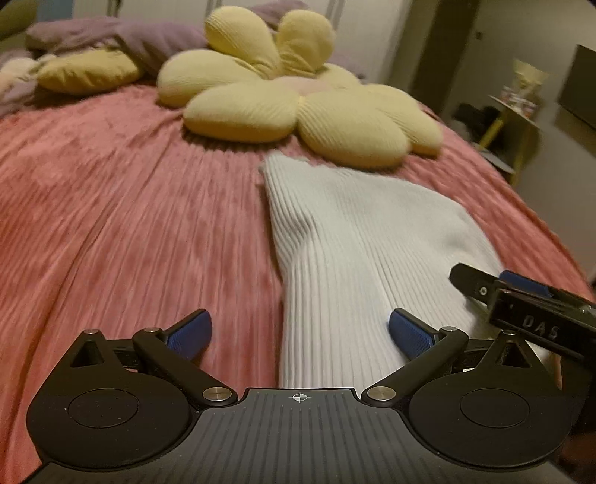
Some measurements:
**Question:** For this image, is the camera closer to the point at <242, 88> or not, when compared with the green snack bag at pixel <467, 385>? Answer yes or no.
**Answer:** Not in view.

